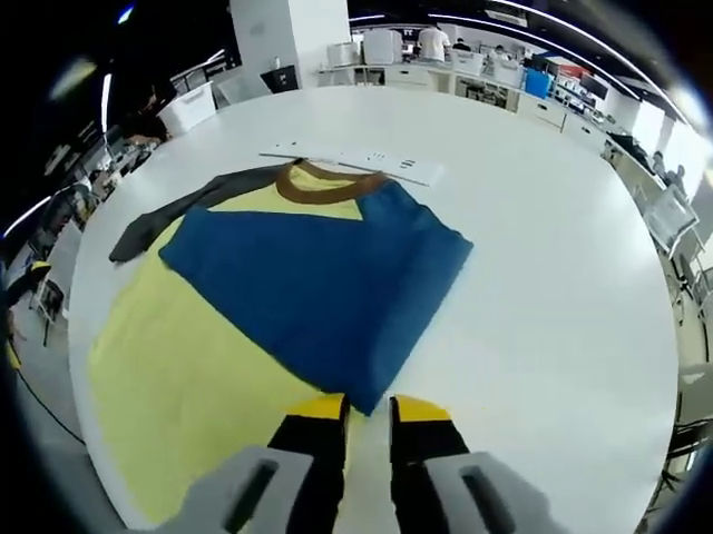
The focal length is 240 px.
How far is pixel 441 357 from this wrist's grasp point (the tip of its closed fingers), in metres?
0.039

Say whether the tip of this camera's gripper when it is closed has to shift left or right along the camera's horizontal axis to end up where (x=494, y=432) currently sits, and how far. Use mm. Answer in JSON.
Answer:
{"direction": "right", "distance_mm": 66}

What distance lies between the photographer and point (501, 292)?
0.158 m

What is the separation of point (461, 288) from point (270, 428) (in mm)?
162

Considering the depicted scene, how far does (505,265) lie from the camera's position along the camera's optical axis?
17.1 centimetres

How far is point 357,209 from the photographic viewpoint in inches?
8.26

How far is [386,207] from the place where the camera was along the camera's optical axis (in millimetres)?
208

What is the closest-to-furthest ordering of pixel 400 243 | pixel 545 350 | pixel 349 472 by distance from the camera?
pixel 349 472 → pixel 545 350 → pixel 400 243

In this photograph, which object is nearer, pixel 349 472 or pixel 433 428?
pixel 433 428

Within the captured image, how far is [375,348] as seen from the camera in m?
0.137

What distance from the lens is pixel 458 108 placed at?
0.427m

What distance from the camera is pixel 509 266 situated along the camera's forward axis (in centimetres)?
17.0

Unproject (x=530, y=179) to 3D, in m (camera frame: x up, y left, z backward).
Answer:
(0.150, -0.231, -0.244)

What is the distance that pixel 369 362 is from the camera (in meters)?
0.133

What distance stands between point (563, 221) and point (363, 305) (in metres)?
0.256

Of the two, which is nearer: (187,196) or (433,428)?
(433,428)

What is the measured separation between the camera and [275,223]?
0.686ft

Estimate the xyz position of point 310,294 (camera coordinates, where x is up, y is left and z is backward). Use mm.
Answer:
(-6, 39, -162)

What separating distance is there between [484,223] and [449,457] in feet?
0.660

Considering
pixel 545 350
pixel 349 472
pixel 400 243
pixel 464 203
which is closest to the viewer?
pixel 349 472

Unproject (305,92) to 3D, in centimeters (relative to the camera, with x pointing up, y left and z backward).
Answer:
(74.4, 23.0, -65.0)

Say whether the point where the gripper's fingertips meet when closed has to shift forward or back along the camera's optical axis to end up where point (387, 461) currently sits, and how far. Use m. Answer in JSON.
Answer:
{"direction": "back", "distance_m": 0.023}

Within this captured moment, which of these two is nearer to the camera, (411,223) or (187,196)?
(411,223)

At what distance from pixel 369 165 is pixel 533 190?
8.52 inches

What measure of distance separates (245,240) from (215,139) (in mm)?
554

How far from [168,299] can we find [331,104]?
1.952 ft

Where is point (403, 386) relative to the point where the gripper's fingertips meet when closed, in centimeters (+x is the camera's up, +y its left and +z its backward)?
(-0.4, -1.1, -0.2)
